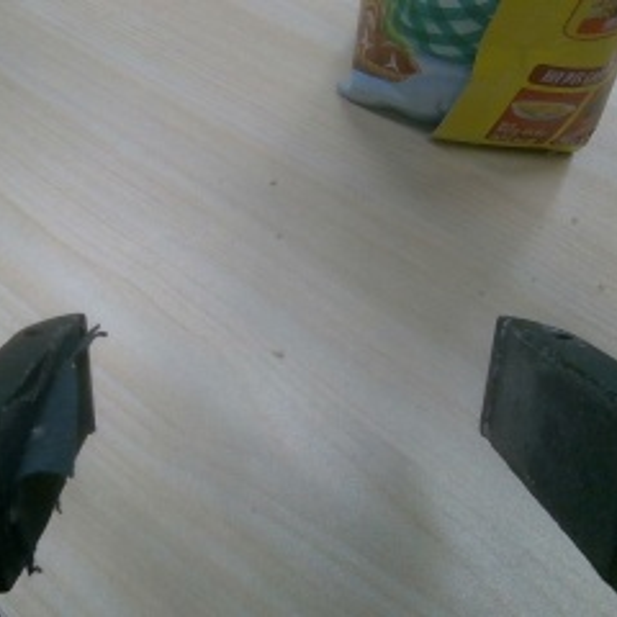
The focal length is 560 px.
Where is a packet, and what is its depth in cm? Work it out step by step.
Pixel: (492, 70)
Edges: (350, 75), (615, 75)
Apparent size = 615 - 350 = 265 px
Actual size ~ 6.9 cm
Depth = focal length * actual size / apparent size = 560 * 6.9 / 265 = 14.6 cm
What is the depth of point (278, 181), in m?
0.17
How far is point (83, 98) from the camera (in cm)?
18.9
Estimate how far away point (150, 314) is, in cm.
15.0
